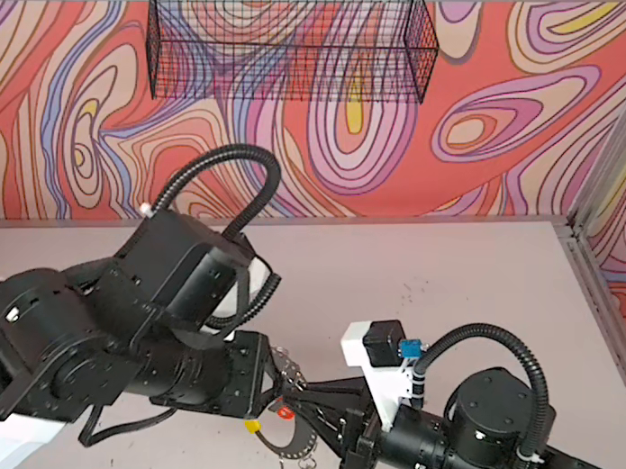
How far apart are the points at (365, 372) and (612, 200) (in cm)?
89.4
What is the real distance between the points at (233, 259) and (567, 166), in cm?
101.1
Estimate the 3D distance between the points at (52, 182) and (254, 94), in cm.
40.5
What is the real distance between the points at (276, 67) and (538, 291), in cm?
58.9
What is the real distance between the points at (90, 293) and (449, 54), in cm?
84.1
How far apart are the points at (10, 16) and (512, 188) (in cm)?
92.3
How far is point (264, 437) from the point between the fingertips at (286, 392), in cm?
7.6
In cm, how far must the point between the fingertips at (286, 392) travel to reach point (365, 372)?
10.9
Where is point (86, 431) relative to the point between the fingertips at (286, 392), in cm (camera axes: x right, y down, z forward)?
-15.1, -0.3, -18.6
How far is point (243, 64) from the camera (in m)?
1.049
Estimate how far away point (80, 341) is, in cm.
36.1
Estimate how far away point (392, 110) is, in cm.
112.5
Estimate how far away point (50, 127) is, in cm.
112.3
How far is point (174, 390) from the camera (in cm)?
47.1
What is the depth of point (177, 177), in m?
0.418
